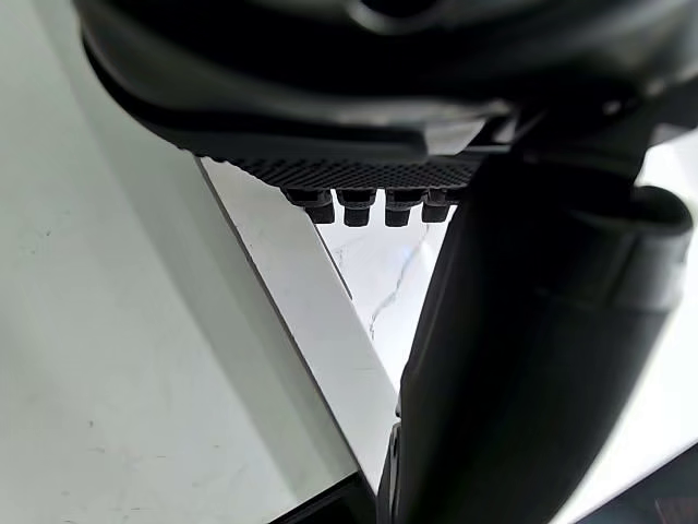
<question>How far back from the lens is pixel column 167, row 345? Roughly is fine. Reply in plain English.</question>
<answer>The camera is separated from pixel column 167, row 345 by 0.20 metres.</answer>
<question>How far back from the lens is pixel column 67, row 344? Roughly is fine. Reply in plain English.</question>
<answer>The camera is separated from pixel column 67, row 344 by 0.20 metres.</answer>
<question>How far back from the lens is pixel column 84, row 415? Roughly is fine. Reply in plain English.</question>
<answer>The camera is separated from pixel column 84, row 415 by 0.20 metres.</answer>
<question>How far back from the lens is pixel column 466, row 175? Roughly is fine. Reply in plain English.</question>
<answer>The camera is separated from pixel column 466, row 175 by 0.07 metres.</answer>
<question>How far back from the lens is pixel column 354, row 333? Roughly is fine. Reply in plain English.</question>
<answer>The camera is separated from pixel column 354, row 333 by 0.20 metres.</answer>
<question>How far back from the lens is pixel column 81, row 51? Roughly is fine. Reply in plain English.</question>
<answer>The camera is separated from pixel column 81, row 51 by 0.20 metres.</answer>
